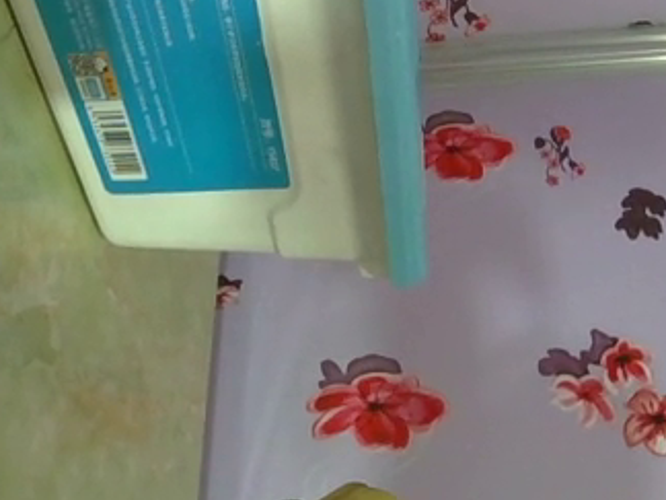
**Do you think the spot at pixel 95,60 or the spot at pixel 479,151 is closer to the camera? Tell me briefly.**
The spot at pixel 95,60.

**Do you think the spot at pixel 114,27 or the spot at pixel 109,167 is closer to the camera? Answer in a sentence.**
The spot at pixel 114,27 is nearer the lens.

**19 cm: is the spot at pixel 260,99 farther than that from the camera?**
yes

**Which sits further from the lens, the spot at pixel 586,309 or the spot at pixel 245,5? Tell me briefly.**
The spot at pixel 586,309, by depth.

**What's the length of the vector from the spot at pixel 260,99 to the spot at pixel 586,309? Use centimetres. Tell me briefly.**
Around 46 cm, point to point.

